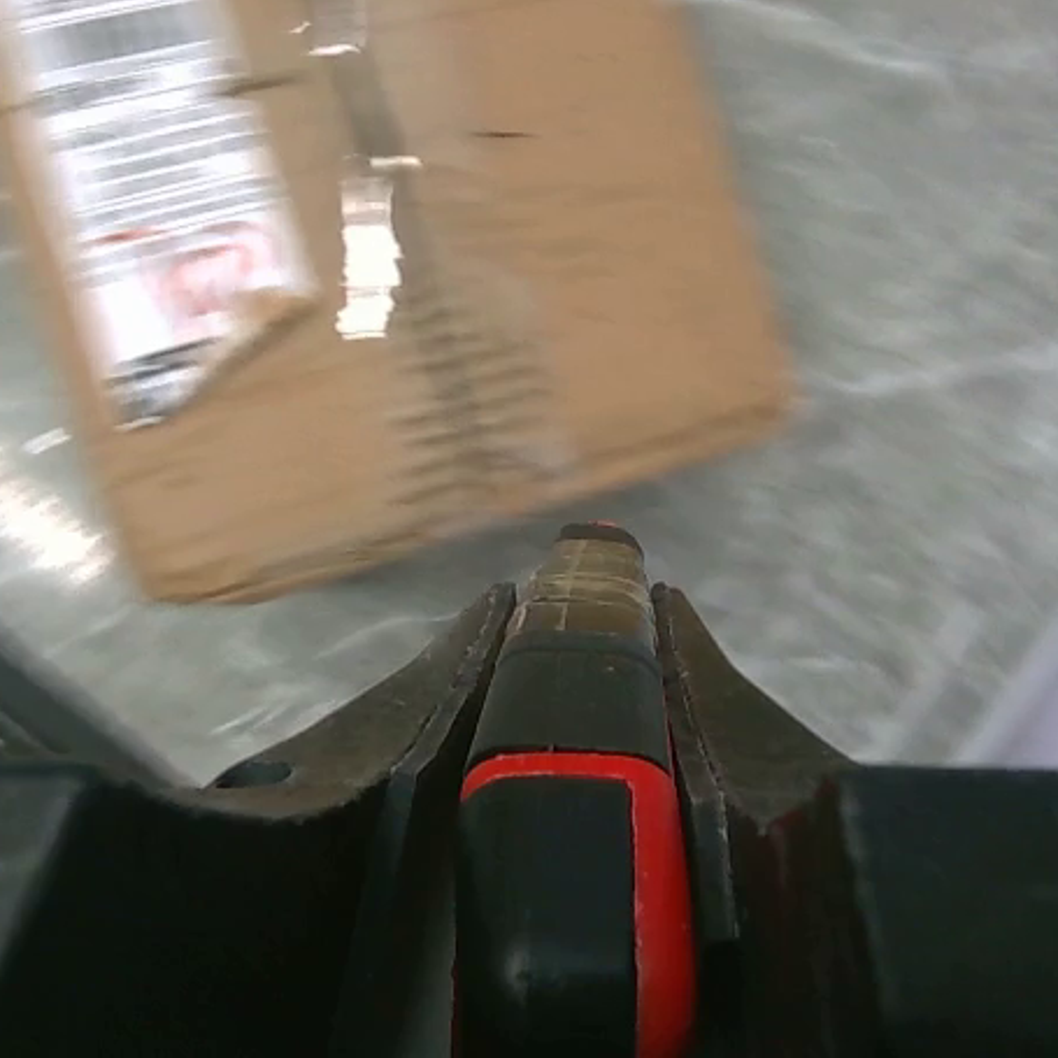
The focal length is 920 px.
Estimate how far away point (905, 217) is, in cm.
48.6
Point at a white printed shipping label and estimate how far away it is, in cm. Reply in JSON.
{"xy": [115, 29], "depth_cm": 22.9}
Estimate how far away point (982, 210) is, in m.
0.496
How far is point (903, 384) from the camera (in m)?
0.480
